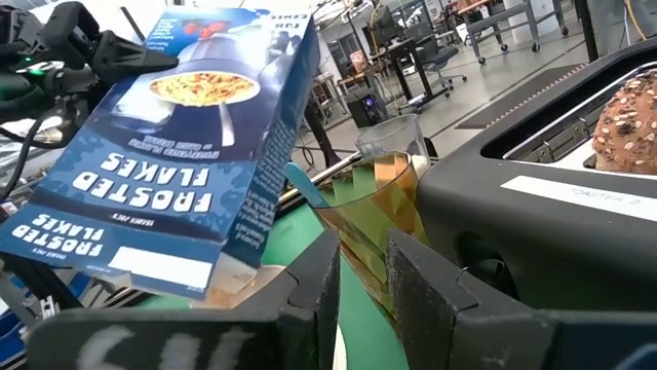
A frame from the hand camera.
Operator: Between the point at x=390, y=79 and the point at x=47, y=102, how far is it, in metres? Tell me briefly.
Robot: The point at x=390, y=79 lies at a distance from the point at x=47, y=102 of about 4.221 metres.
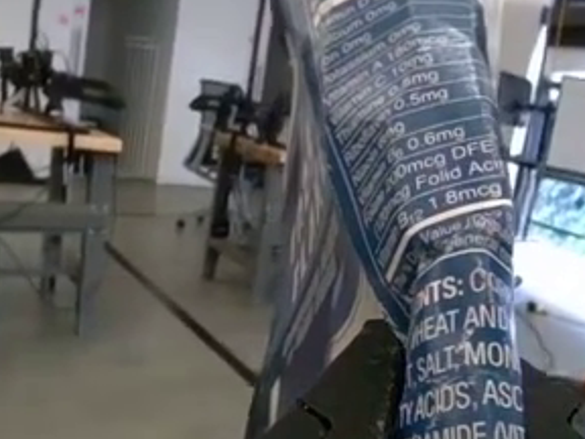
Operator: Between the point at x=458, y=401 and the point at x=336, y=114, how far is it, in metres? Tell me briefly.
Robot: The point at x=458, y=401 lies at a distance from the point at x=336, y=114 of about 0.058 metres.
